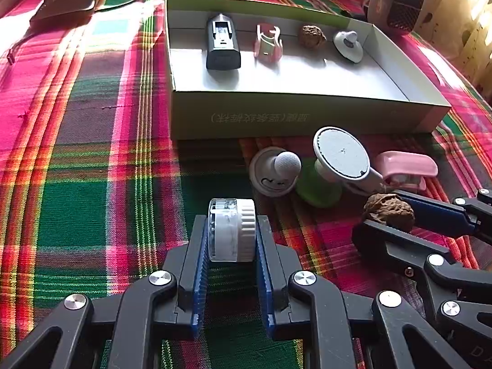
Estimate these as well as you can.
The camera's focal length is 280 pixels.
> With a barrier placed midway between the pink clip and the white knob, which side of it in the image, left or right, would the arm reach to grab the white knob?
right
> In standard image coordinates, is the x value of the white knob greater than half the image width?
yes
